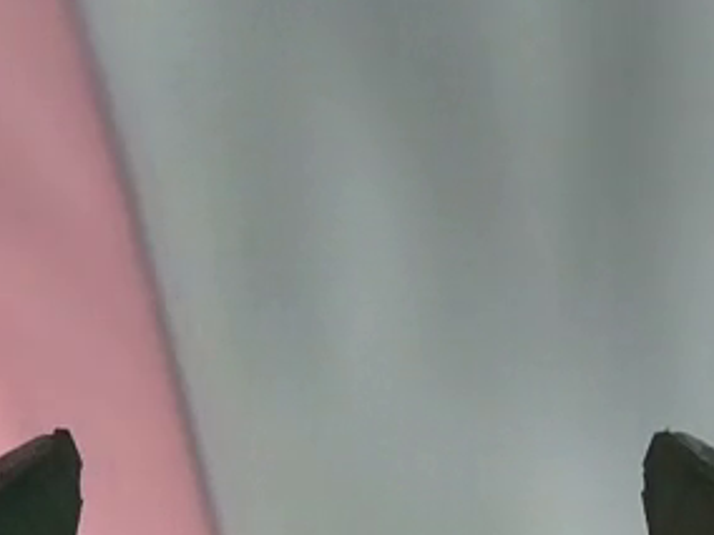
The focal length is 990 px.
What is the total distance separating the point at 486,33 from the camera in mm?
194

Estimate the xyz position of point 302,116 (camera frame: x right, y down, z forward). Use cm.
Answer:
(-1.1, -3.1, 20.7)

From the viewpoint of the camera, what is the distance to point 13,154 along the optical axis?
0.731ft

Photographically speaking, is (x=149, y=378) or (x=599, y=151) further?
(x=149, y=378)

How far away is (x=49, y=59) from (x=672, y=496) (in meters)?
0.156

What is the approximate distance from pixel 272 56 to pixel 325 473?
0.310 ft

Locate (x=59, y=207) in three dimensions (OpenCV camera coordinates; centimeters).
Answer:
(-6.7, -1.3, 22.4)

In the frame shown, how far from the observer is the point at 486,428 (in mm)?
216

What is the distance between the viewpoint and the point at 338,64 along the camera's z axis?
20.2 centimetres

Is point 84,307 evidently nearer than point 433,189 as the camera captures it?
No

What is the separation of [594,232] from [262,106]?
0.073 meters

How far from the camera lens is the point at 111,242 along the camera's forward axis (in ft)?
0.733

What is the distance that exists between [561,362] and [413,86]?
6.5cm

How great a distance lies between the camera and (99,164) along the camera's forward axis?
0.719 ft

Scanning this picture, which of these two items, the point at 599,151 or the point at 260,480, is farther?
the point at 260,480

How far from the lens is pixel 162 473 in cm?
23.8

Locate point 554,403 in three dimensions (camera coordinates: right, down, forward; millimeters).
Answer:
(43, 30, 211)

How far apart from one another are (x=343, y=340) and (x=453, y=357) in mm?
25

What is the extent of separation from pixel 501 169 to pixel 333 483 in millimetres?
83

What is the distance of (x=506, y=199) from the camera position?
0.663 feet

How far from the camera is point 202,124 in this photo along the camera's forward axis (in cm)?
21.2
